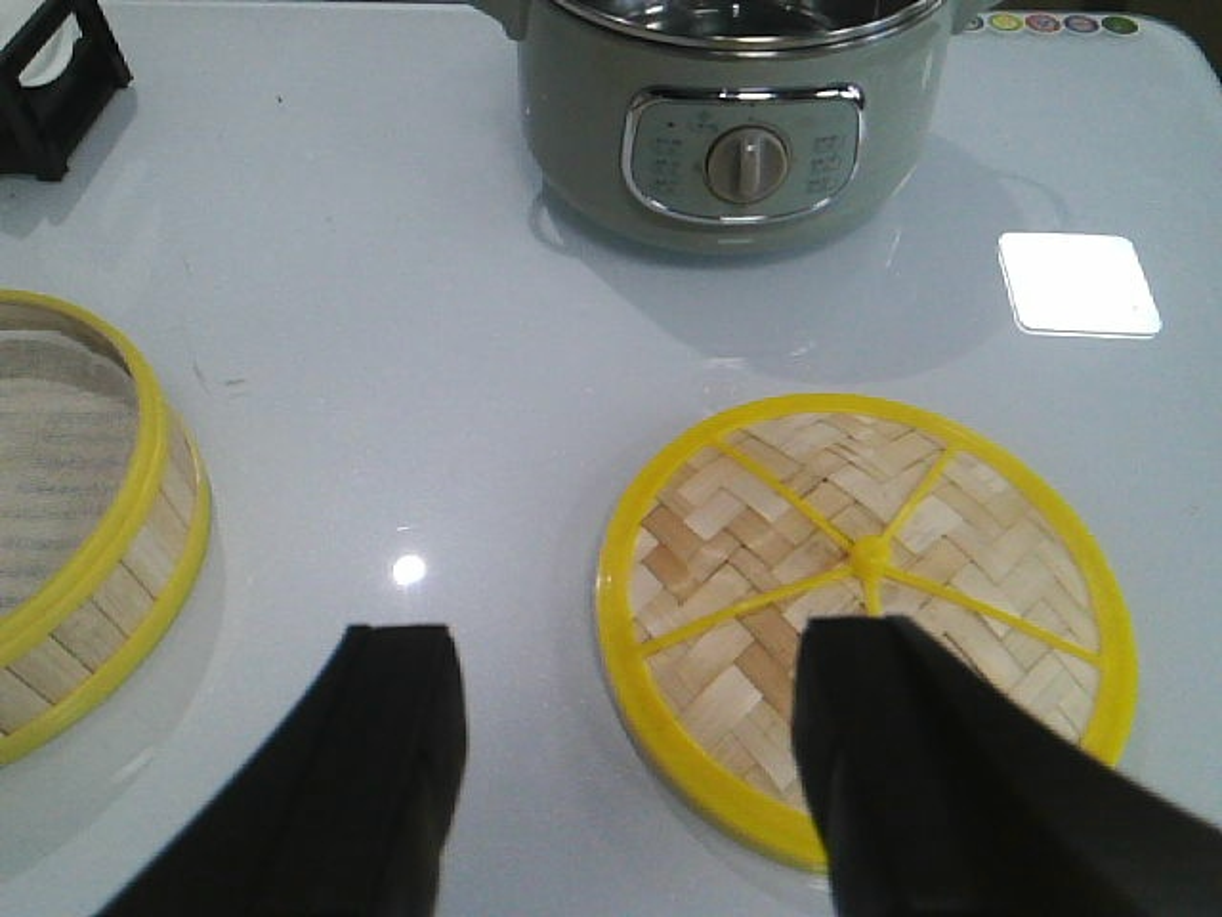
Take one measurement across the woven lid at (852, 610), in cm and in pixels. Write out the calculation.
Actual span ≈ 22.0 cm
Edge pixels: (615, 696), (1084, 526)
Span in pixels = √((1084 − 615)² + (696 − 526)²) = 499 px
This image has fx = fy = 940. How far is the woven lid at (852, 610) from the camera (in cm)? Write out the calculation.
Depth = focal length × actual span / span in pixels = 940 × 22.0 / 499 = 41.4 cm
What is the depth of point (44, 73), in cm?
60.4
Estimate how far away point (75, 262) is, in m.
0.561
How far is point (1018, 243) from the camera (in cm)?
56.3
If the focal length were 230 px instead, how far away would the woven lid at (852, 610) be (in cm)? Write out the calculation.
Depth = focal length × actual span / span in pixels = 230 × 22.0 / 499 = 10.1 cm
